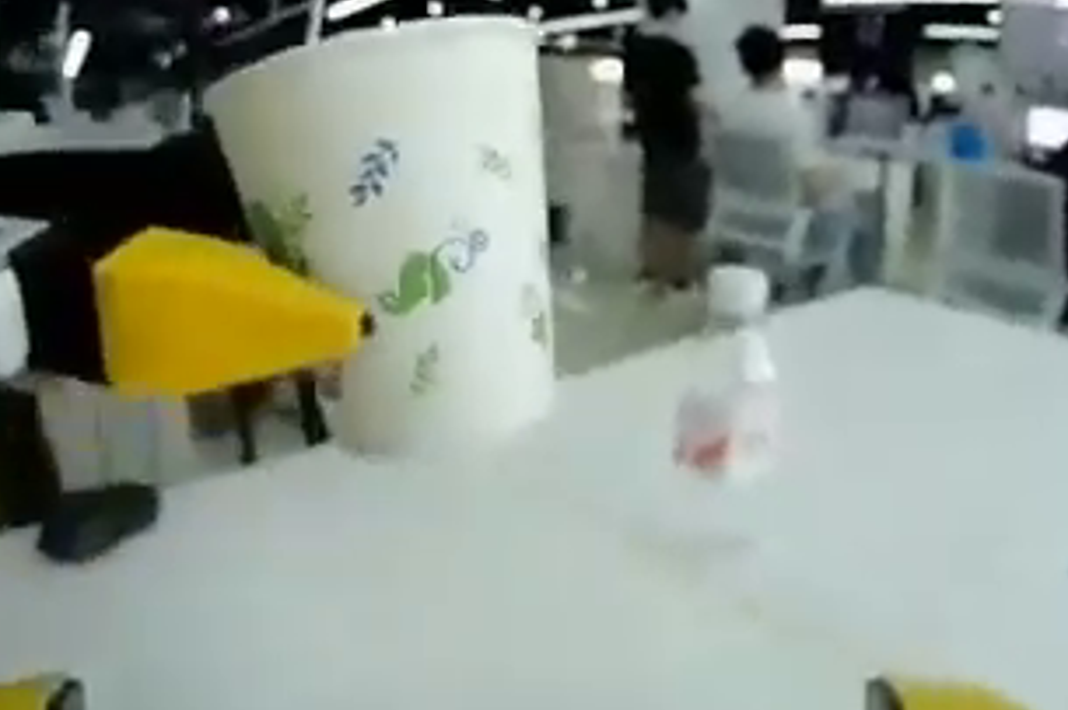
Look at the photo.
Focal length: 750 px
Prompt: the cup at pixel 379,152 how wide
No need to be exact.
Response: 0.05m

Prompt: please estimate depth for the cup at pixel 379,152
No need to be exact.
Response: 0.13m

